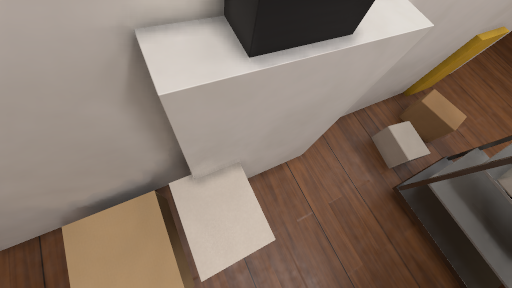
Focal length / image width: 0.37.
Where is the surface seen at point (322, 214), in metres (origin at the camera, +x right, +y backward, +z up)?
(0.407, -1.242, -0.432)

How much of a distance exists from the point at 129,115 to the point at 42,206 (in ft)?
1.914

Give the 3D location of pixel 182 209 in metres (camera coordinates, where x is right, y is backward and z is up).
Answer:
(-0.264, -0.728, -0.235)

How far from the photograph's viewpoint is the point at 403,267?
119.3 centimetres

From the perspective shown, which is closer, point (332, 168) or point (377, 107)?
point (332, 168)

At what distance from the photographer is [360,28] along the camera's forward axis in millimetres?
471

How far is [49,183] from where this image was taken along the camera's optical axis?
2.106 feet

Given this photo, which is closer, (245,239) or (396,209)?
(245,239)

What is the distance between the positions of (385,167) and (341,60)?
127.9 cm

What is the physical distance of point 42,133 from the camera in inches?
18.24

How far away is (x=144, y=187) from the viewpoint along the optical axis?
1034 millimetres

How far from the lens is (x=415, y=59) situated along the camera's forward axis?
1178mm

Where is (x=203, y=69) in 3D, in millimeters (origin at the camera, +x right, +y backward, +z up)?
(-89, -346, 127)

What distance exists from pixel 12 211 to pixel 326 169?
1472 mm

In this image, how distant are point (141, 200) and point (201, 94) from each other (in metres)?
0.741

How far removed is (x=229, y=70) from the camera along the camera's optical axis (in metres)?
0.354

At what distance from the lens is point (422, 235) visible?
4.245 ft

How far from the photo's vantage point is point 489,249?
39.79 inches

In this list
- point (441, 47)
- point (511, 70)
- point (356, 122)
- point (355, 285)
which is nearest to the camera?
point (355, 285)

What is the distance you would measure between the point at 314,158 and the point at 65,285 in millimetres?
1451

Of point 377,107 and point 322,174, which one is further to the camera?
point 377,107

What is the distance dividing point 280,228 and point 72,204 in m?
0.988

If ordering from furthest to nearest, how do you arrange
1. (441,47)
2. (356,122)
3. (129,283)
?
(356,122) → (441,47) → (129,283)
